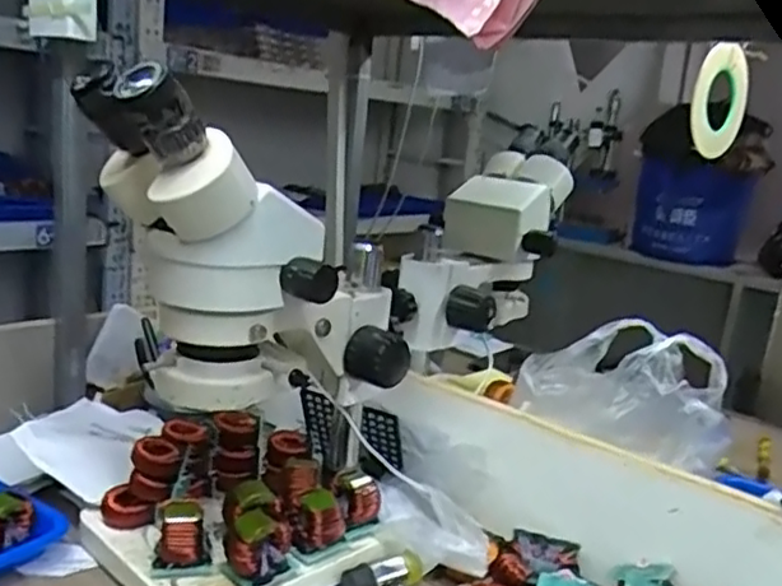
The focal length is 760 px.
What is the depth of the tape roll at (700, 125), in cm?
96.3
